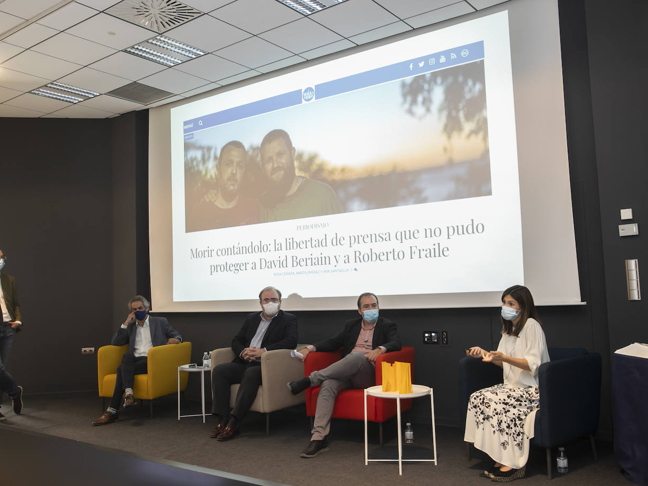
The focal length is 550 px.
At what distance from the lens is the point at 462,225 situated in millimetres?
4313

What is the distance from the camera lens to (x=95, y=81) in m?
5.74

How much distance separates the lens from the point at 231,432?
4207 millimetres

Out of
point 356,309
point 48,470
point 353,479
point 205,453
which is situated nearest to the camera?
point 48,470

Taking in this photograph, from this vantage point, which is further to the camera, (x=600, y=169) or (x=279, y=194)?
(x=279, y=194)

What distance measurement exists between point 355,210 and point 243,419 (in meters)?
2.04

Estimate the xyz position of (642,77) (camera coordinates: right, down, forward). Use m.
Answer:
(2.11, -1.09, 3.61)

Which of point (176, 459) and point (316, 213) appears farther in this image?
point (316, 213)

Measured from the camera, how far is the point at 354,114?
494 cm

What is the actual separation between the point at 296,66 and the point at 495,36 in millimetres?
1981

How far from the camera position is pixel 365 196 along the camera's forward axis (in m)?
4.84

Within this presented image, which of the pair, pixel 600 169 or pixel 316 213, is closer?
pixel 600 169

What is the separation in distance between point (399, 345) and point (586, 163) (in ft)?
6.28

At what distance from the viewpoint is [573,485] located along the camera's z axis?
297cm

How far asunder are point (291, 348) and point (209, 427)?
0.96 meters

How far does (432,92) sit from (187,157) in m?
2.91

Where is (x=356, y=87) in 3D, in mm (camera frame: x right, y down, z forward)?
(298, -1401, 4954)

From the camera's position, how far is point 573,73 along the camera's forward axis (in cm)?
406

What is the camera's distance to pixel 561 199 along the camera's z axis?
3.93 meters

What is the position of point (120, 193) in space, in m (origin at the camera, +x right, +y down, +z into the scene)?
(-2.49, -0.61, 6.75)

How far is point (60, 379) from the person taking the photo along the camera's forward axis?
6517 millimetres

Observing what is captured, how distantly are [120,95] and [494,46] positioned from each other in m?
4.02

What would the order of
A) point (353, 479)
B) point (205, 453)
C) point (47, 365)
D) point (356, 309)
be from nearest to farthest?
point (353, 479) → point (205, 453) → point (356, 309) → point (47, 365)
